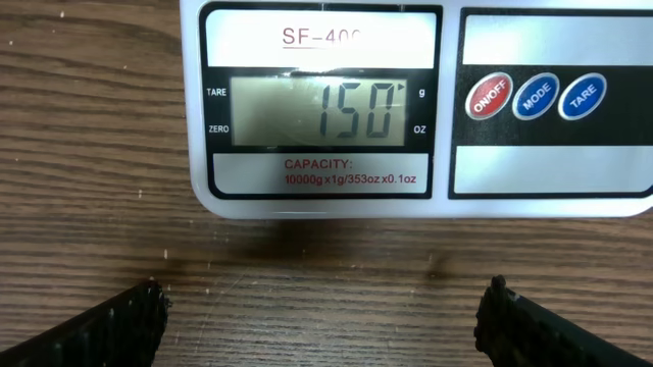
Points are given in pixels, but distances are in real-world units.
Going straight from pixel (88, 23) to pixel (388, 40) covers 4.0 inches.
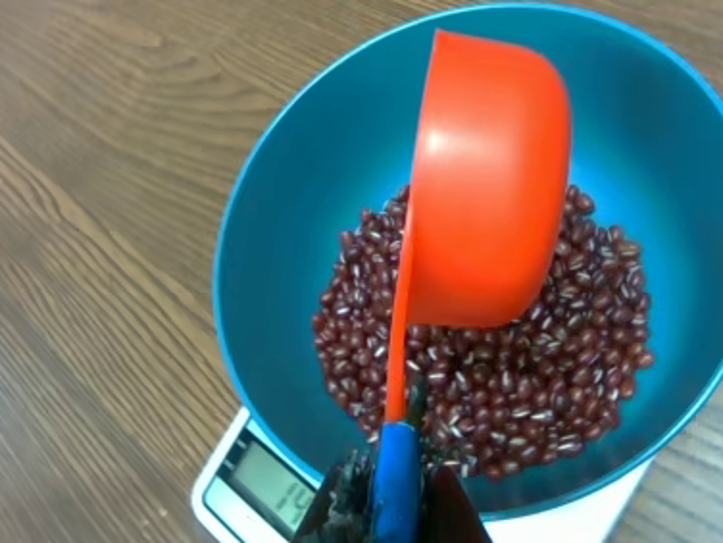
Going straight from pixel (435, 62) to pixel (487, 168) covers 0.9 inches.
